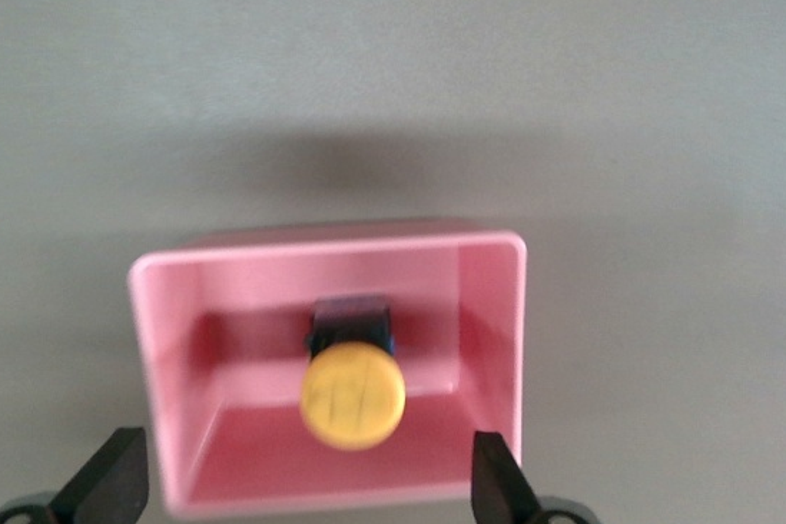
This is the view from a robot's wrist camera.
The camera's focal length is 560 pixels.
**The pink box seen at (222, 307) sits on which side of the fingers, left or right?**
Left

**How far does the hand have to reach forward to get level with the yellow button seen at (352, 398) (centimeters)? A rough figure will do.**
Approximately 4 cm

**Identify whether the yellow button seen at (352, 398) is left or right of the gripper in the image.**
Right

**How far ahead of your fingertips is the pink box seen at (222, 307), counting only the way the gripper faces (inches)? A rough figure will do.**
Approximately 4 in

